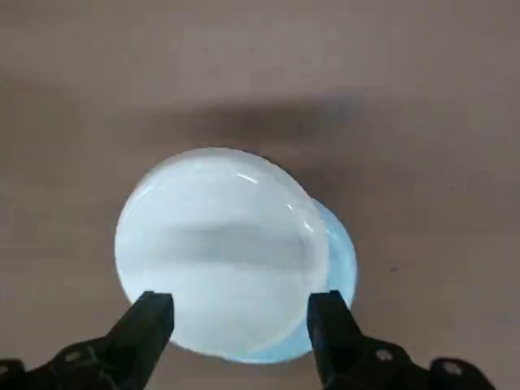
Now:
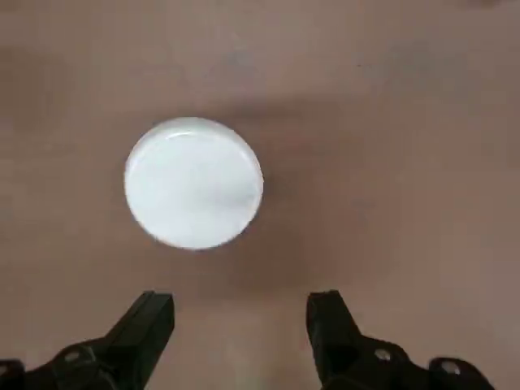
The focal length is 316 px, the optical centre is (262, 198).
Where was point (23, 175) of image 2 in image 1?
[24, 244]
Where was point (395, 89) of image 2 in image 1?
out of view
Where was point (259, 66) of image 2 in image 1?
[371, 117]
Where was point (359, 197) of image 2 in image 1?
[488, 307]
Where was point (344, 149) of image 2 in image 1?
[477, 241]
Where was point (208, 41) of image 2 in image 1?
[299, 79]
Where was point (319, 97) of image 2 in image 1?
[454, 167]
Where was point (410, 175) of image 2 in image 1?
out of view
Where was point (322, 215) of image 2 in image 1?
[430, 326]
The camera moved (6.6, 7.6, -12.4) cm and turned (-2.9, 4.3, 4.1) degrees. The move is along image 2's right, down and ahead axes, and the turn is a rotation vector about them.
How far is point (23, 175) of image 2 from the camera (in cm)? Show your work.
Match in image 1: (24, 244)
Lens distortion: small
Corrected for the turn = (24, 244) rotated by (2.9, -4.3, -4.1) degrees = (-10, 249)
Parallax in y = 249 − 175 = 74 px
Pixels from centre = 249 − 198 = 51 px
Depth = (focal length × move down − pixels from centre × move ahead) ÷ parallax = (316 × 7.6 − 51 × (-12.4)) ÷ 74 = (2401.6 − (-632.4)) ÷ 74 = 3034 ÷ 74 = 41.0 cm
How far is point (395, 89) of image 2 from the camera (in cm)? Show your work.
Match in image 1: out of view, so can't triangulate
Depth by eye ≈ 40.0 cm
